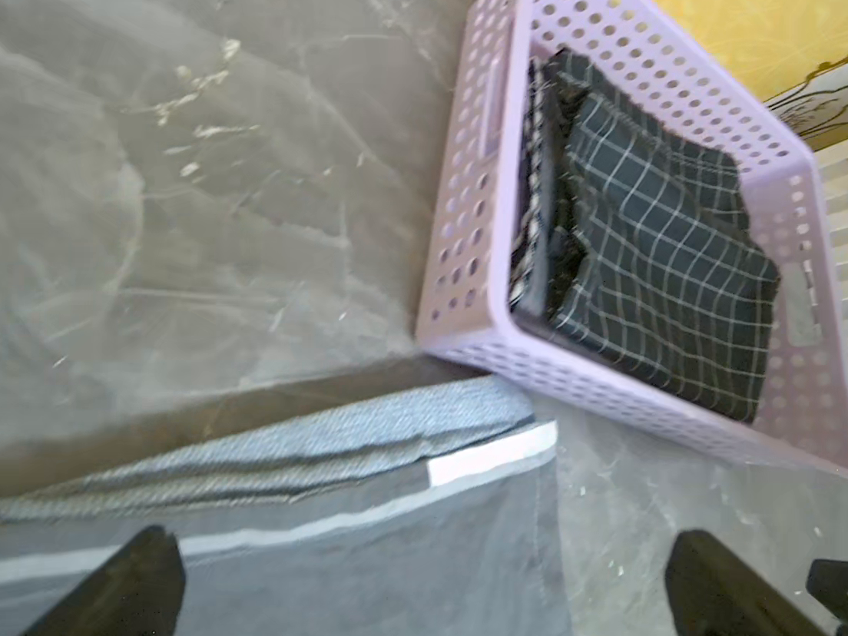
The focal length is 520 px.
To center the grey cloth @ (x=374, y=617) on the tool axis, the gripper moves 1.8 cm to the left and 13.1 cm down.
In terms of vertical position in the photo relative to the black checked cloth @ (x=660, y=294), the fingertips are further down.
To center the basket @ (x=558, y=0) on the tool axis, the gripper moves 9.7 cm to the right and 8.1 cm up.
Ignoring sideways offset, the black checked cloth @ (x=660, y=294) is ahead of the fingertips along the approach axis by 23.2 cm.
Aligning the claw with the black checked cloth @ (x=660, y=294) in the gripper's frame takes 16.0 cm to the right and 8.0 cm down.
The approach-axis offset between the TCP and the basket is 32.7 cm.
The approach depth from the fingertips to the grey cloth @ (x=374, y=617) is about 6.7 cm.
